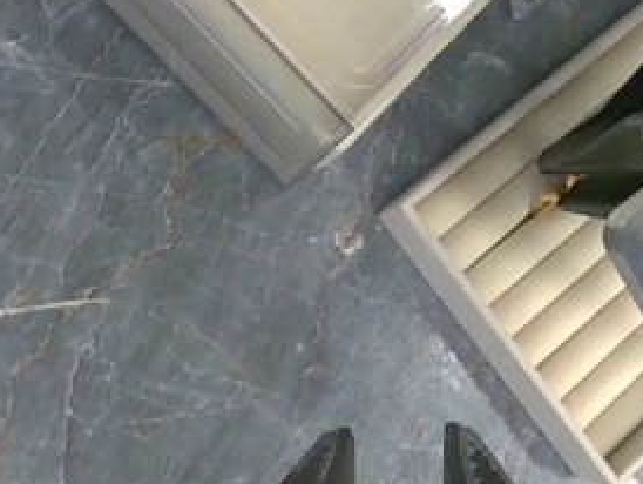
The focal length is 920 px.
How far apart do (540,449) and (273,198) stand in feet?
0.47

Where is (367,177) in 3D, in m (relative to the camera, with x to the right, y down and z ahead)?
(0.018, -0.023, 0.348)

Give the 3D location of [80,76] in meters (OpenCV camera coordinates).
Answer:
(-0.082, -0.056, 0.330)

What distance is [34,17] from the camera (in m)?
0.33

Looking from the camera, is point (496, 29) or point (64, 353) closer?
point (64, 353)

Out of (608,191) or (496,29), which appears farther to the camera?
(496,29)

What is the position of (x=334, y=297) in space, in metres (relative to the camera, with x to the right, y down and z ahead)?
(0.005, 0.021, 0.341)

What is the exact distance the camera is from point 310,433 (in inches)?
13.12

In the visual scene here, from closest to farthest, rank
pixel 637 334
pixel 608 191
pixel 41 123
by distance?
pixel 608 191 → pixel 41 123 → pixel 637 334

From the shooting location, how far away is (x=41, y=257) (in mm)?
321

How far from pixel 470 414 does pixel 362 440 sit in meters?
0.04

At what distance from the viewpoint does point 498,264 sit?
33.9cm

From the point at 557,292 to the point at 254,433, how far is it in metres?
0.12

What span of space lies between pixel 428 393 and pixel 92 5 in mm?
182

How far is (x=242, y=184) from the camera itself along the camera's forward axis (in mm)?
338

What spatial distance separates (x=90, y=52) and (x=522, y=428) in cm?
21.0

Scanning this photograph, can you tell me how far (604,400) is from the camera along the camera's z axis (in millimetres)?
340

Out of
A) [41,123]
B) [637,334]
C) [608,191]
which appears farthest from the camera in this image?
[637,334]

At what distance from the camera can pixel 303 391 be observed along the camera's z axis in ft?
1.10

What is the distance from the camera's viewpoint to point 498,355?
0.34m

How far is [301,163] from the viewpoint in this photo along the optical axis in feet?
0.97

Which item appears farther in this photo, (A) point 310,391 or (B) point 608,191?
(A) point 310,391

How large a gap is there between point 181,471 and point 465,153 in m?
0.15
